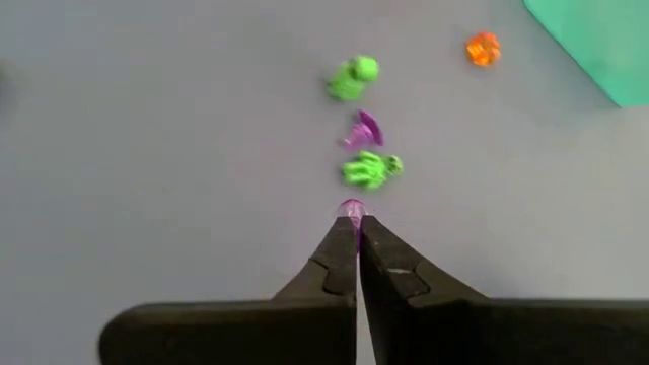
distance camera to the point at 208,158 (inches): 6.4
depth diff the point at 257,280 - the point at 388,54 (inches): -2.0
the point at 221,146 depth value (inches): 6.6
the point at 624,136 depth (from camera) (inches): 13.3
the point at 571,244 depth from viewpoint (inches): 11.1
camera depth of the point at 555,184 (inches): 11.1
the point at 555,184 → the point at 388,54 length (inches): 7.5
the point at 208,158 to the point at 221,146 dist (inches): 0.4
